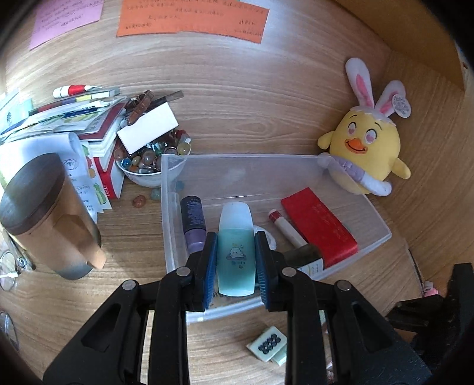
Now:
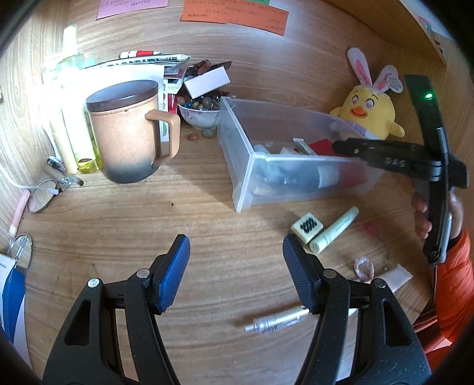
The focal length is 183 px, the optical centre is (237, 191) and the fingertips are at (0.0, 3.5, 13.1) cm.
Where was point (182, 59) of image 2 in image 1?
[105, 104]
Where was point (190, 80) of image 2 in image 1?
[124, 130]
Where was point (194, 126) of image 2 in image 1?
[140, 185]
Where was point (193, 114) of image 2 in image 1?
[132, 176]
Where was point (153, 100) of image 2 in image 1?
[55, 207]
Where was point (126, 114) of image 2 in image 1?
[32, 236]
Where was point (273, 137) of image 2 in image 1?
[234, 196]
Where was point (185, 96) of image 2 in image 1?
[123, 149]
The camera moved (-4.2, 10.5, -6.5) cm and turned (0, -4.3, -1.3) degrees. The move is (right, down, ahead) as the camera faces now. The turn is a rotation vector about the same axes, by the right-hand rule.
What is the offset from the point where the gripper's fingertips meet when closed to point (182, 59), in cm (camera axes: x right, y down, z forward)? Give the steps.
Same point in image 1: (105, 104)
Lens distortion: too large to triangulate
Depth ~ 20.4 cm
Right of the camera ~ -8.0 cm
Down from the camera ~ -19.2 cm
From the fingertips = (right, down, depth) - fingertips = (-8.0, -19.2, 20.4) - (0.0, 3.5, 13.1) = (-8.0, -22.7, 7.3) cm
Between the fingers? no
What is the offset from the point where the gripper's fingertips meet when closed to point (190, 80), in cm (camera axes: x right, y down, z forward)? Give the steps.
Same point in image 1: (124, 130)
Lens distortion: too large to triangulate
Depth ~ 25.1 cm
Right of the camera ~ -7.5 cm
Down from the camera ~ -18.0 cm
From the fingertips = (right, down, depth) - fingertips = (-7.5, -18.0, 25.1) - (0.0, 3.5, 13.1) = (-7.5, -21.5, 12.0) cm
Between the fingers? no
